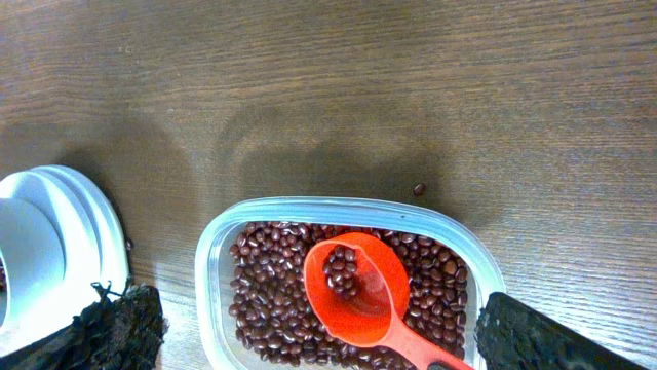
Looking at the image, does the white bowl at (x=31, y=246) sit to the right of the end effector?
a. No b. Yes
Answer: a. No
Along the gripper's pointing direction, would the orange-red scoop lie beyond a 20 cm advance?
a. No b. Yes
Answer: a. No
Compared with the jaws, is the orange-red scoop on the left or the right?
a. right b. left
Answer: a. right
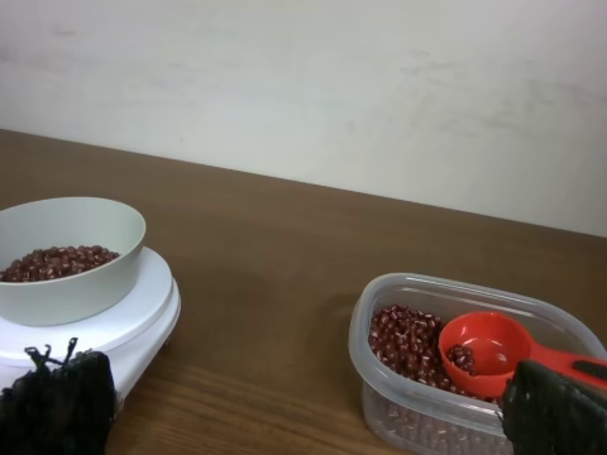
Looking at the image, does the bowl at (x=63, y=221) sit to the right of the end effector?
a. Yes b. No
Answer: b. No
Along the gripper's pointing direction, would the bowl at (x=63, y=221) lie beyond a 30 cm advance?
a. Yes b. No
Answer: b. No
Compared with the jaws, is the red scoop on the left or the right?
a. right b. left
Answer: a. right
